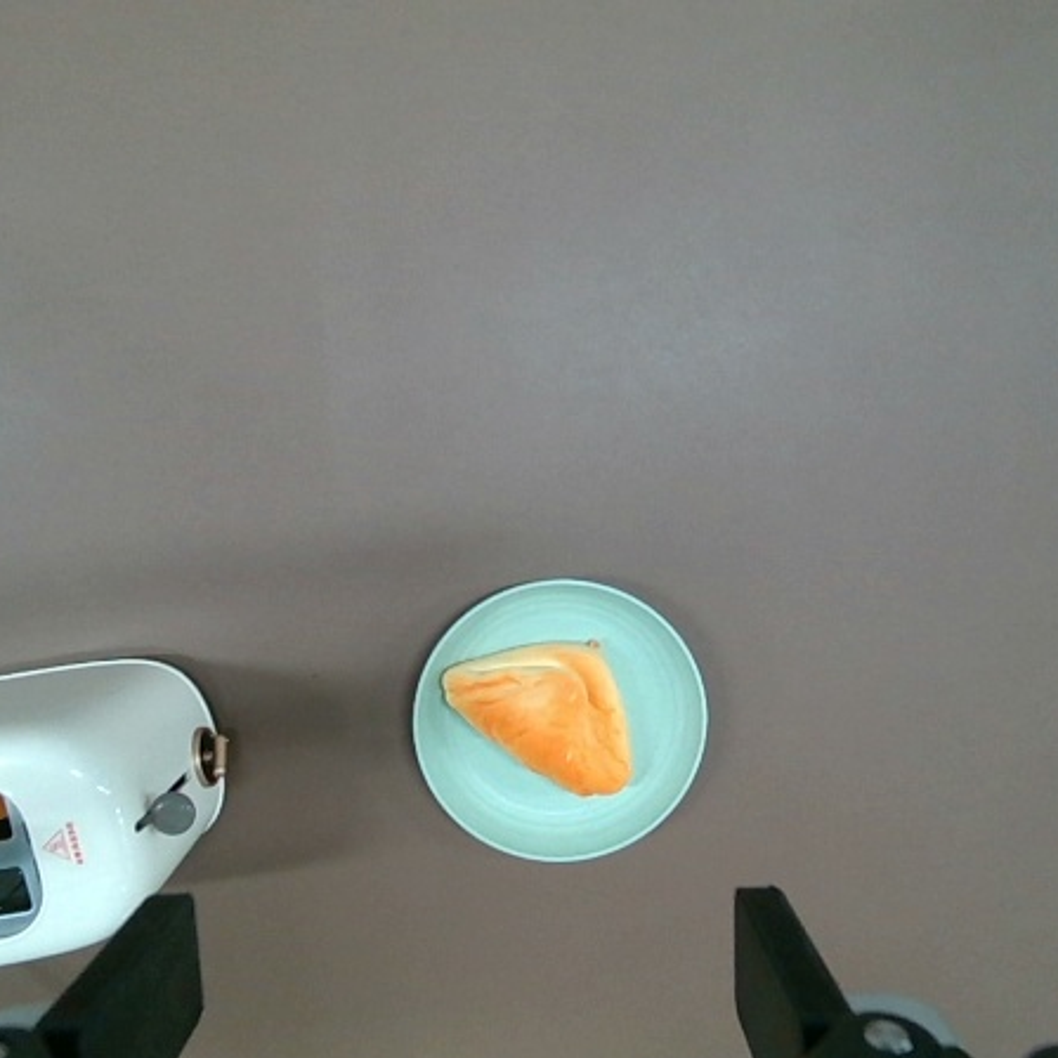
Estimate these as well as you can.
Operator: If the toaster button seen at (168,813) were pushed toward the right edge of the photo, would it get horizontally farther from the pastry?
Robot: no
Operator: Comparing the green plate seen at (478,780) with the pastry, is it an error to call the green plate seen at (478,780) the larger one?
Robot: no
Operator: Camera's view: is leftward or rightward the way to push the pastry so it ends up touching the toaster button seen at (168,813)?
Robot: leftward
